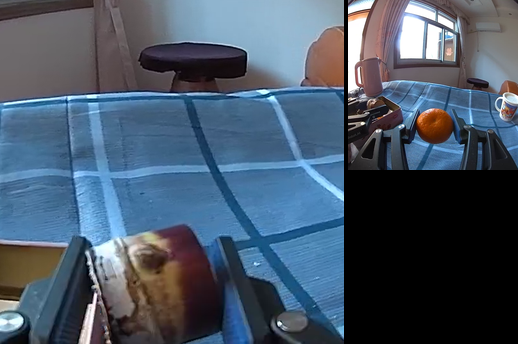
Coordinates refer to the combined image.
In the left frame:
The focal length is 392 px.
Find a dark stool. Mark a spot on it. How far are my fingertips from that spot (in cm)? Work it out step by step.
Where the fingertips would meet: at (149, 250), depth: about 13.1 cm
Dark stool: at (194, 62), depth: about 198.6 cm
Forward = object depth - fingertip depth = 198.6 - 13.1 = 185.5 cm
Right of the fingertips: about 23.0 cm
Down from the fingertips: about -47.6 cm
Straight-line distance = sqrt(forward^2 + right^2 + down^2) = sqrt(185.5^2 + 23.0^2 + (-47.6)^2) = 192.9 cm
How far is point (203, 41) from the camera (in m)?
2.48
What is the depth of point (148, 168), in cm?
36.0
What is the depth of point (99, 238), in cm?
27.7
